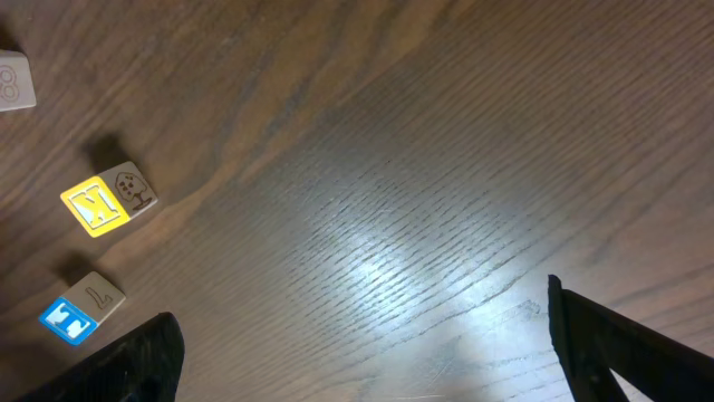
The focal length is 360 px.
**Question:** Could the gripper sweep through the whole left half of the photo and hit the yellow cube at x=90, y=200?
A) no
B) yes
**Answer:** B)

**Question:** If this photo were flipped top-to-bottom, on which side of centre would the blue-faced cube at x=83, y=307 be: right or left?
A) right
B) left
**Answer:** B)

**Question:** For a loop over y counting up from 0 in top-left-origin pixel coordinates, which is reached first, the blue block at x=63, y=318 or the yellow cube at x=90, y=200?
A) the yellow cube
B) the blue block
**Answer:** A)

